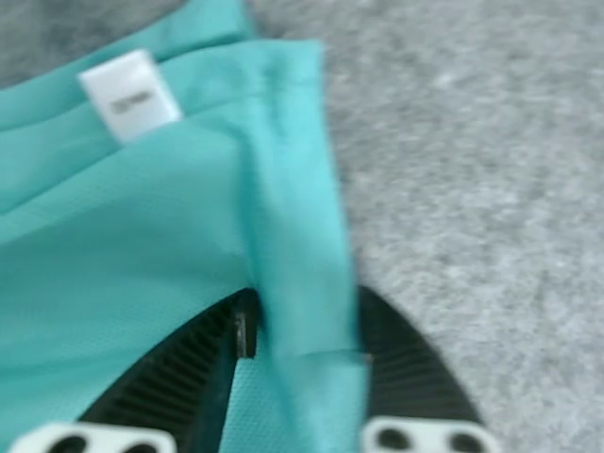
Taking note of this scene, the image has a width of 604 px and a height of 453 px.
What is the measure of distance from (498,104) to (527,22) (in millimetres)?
25

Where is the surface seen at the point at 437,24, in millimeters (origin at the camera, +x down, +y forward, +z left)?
(-60, 126, -38)

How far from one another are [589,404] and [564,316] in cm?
3.1

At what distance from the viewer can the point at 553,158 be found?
0.13 meters

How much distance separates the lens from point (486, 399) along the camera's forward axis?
5.37 inches

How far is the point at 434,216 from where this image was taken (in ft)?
0.43

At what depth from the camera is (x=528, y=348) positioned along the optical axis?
13.5cm

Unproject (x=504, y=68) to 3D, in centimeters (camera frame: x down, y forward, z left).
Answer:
(-4.7, 12.7, -5.8)

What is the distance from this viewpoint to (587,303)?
0.13 m

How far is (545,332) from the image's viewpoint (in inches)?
5.31

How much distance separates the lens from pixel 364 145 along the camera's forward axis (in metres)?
0.13

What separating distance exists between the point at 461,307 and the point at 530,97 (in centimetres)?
6.7

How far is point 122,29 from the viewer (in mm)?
126

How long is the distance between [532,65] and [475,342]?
8.6 centimetres
